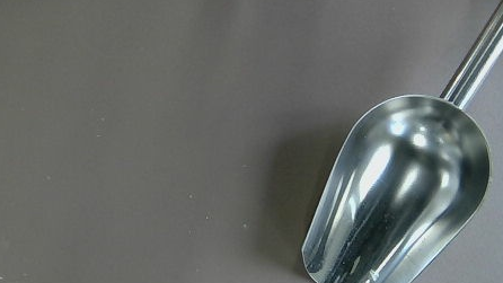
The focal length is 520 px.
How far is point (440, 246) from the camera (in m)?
0.345
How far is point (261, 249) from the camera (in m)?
0.364
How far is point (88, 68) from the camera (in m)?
0.374
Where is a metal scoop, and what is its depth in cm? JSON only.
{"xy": [408, 180], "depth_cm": 35.6}
